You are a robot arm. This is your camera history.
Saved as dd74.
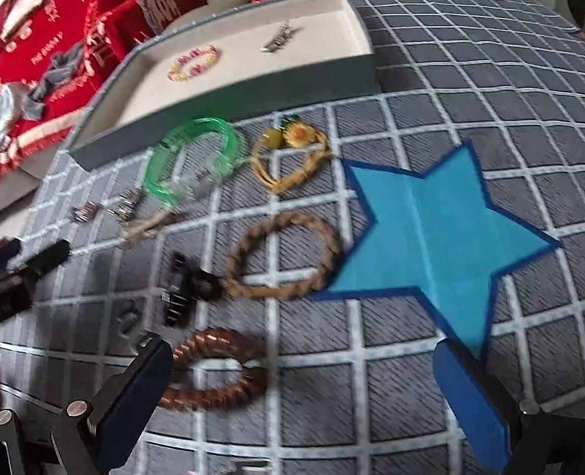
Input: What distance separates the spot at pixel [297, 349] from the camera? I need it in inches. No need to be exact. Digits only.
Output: 5
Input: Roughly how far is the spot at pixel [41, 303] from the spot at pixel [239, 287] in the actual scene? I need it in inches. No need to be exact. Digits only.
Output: 8
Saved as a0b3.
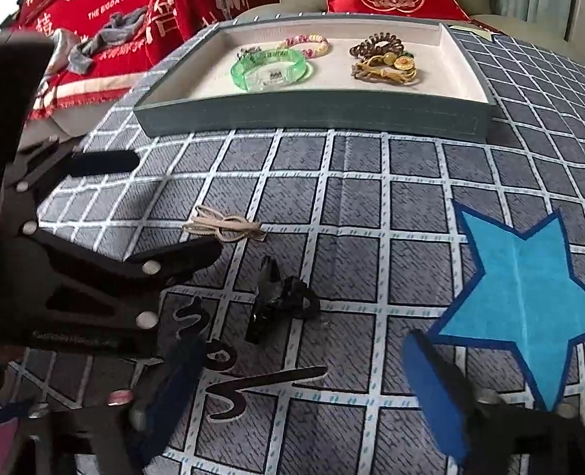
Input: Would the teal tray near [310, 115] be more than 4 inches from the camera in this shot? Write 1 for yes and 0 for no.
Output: 1
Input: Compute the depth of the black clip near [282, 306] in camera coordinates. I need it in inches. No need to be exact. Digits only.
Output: 5
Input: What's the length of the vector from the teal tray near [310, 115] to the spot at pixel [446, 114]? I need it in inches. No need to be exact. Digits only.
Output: 4
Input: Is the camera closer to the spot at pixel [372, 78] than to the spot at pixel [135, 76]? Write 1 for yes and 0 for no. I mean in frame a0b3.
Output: 1
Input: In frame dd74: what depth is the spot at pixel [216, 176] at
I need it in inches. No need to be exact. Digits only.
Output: 8
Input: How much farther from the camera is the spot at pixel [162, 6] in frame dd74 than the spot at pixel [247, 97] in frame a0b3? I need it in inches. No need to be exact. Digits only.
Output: 25
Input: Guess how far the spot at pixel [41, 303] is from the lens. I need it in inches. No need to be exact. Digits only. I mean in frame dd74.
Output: 8
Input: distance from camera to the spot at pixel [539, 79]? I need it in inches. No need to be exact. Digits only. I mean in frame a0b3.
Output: 10
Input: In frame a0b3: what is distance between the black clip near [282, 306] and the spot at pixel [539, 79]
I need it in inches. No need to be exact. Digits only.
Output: 16
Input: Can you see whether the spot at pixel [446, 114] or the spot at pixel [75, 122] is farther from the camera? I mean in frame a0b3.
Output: spot at pixel [75, 122]
